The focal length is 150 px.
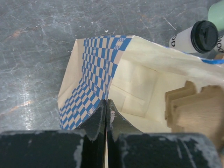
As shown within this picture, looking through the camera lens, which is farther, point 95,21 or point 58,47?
point 95,21

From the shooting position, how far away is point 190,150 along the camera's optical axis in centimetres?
3.1

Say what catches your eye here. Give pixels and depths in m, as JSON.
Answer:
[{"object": "takeout coffee", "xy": [185, 38], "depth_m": 0.440}]

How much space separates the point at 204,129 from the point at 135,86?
0.785ft

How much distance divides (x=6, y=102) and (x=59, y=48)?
182 millimetres

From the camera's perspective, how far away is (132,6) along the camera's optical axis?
46.4 centimetres

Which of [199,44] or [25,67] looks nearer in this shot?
[25,67]

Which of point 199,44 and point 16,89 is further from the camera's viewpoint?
point 199,44

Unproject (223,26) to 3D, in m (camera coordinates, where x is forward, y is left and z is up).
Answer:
(0.557, -0.408, 0.212)

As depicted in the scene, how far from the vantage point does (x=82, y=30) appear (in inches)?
16.22

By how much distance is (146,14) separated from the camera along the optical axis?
0.482 metres

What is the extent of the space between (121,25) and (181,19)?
0.769ft

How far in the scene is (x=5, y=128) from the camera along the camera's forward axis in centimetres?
35.2

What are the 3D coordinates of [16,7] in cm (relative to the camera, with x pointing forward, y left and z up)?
(35.4, 22.9, 18.5)

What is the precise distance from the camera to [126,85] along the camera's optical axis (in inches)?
15.13

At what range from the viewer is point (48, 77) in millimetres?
384

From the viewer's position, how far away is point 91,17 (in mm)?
419

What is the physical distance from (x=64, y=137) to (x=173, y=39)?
0.528 m
